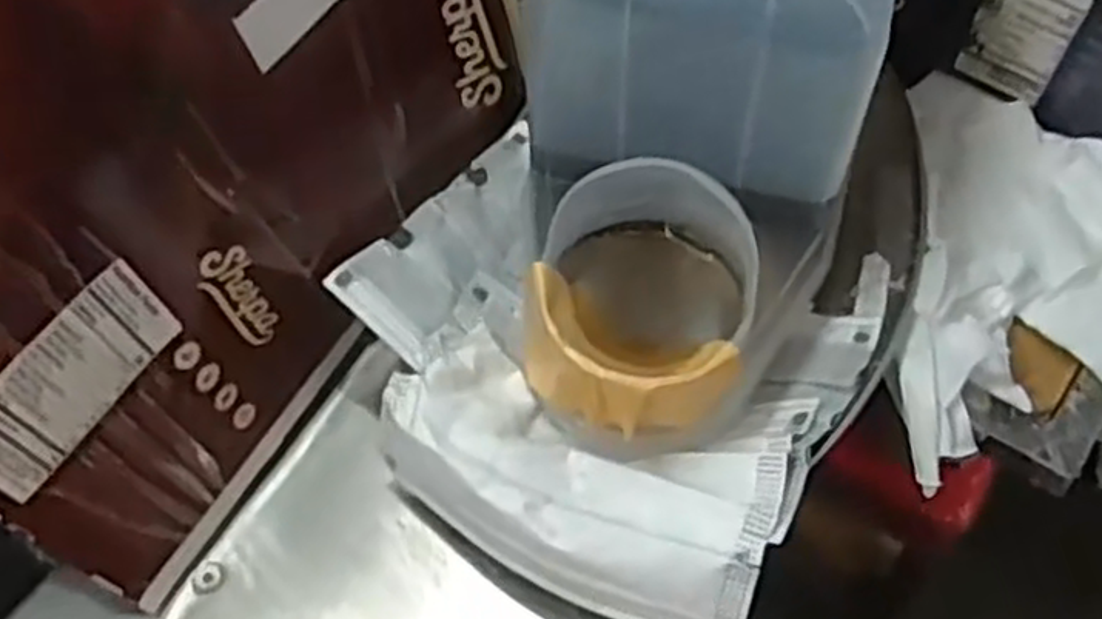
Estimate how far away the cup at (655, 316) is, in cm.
42.5
